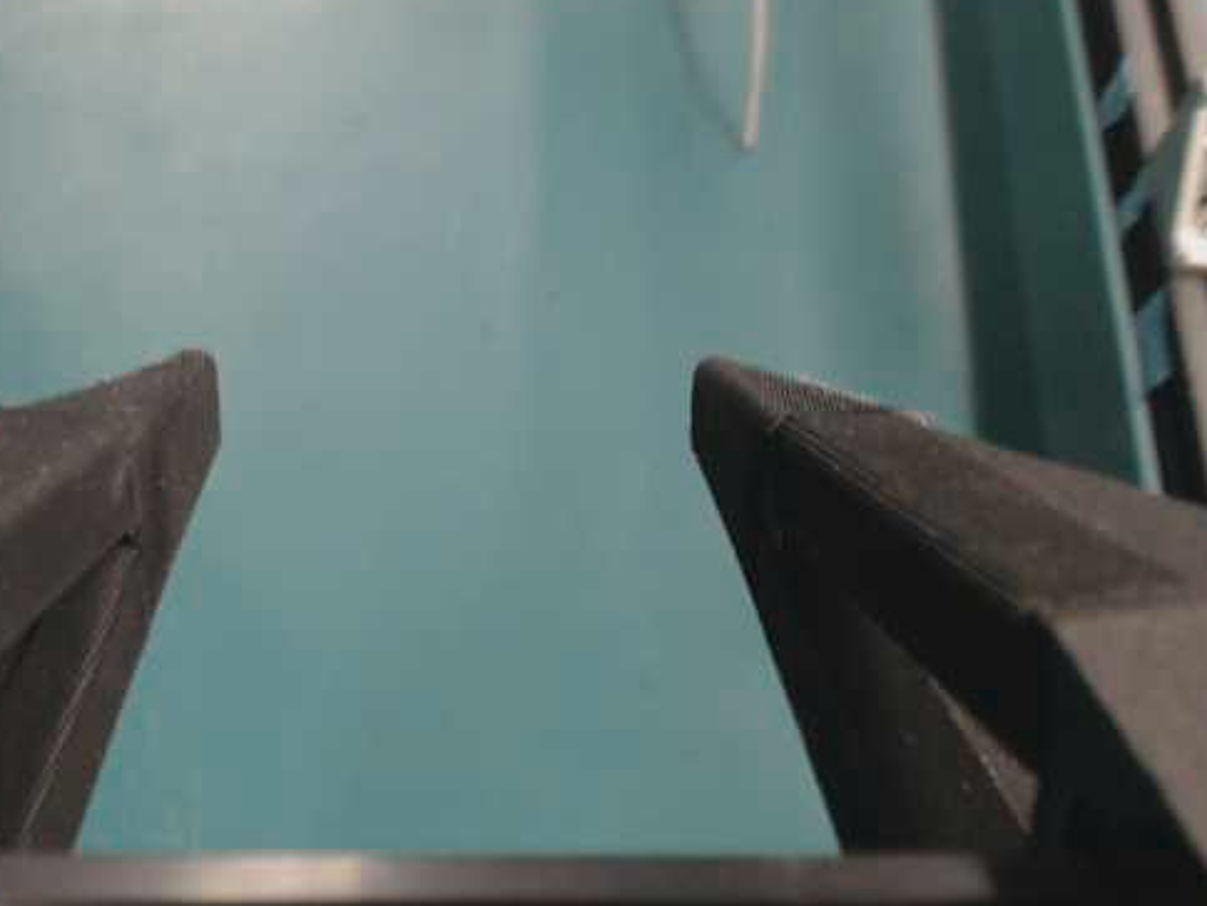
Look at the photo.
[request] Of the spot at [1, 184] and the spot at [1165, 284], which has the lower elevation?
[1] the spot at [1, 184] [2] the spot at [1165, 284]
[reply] 1
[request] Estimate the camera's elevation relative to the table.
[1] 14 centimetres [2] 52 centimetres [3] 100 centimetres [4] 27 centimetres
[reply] 4
